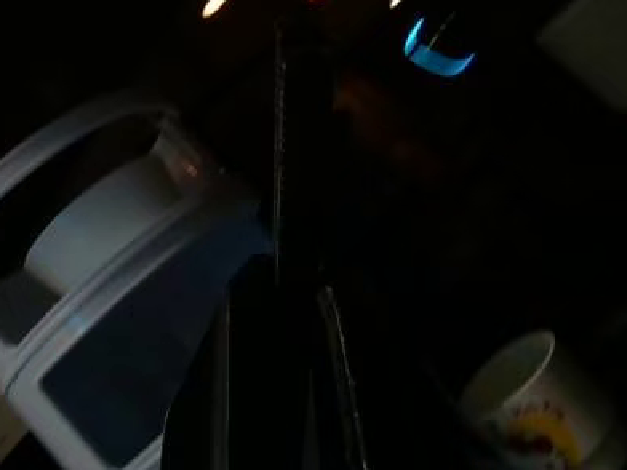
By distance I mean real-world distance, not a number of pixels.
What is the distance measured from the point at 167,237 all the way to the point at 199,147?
0.279 feet

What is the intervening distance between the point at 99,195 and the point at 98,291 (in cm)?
7.1

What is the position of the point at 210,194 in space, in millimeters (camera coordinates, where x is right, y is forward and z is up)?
(-70, 434, 28)

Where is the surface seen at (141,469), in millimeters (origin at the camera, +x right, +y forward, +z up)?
(-102, 385, -138)

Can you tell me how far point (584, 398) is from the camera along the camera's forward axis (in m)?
0.42

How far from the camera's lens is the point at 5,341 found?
1.284ft

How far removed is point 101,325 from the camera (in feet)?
1.28

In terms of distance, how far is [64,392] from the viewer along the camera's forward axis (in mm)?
389

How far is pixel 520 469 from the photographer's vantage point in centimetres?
43.8

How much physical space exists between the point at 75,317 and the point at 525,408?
0.28 m

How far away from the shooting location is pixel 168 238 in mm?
404

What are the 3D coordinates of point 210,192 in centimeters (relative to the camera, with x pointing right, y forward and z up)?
(-7.0, 43.5, 2.9)

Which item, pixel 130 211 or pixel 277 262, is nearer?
pixel 277 262

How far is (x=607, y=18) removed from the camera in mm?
305

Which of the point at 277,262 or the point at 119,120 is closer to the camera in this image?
the point at 277,262

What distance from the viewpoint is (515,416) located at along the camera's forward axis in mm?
427

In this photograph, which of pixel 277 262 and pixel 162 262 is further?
pixel 162 262

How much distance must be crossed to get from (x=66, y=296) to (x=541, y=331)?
0.33 metres

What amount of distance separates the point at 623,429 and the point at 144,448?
29.1 centimetres

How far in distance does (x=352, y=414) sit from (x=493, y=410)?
1.298ft

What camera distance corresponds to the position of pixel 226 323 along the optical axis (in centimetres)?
8.6
